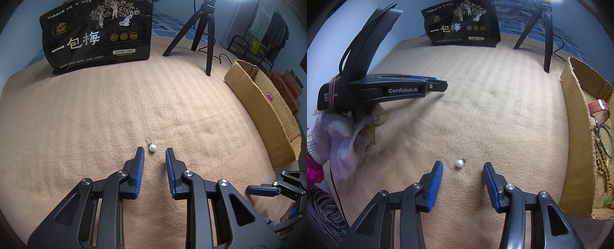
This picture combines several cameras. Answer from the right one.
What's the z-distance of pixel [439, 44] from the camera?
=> About 12.5 inches
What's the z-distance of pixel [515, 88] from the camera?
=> About 6.8 inches
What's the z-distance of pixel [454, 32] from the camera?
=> About 10.4 inches
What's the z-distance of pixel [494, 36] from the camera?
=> About 9.0 inches
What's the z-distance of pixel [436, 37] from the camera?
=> About 11.7 inches
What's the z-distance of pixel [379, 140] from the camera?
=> About 7.0 inches
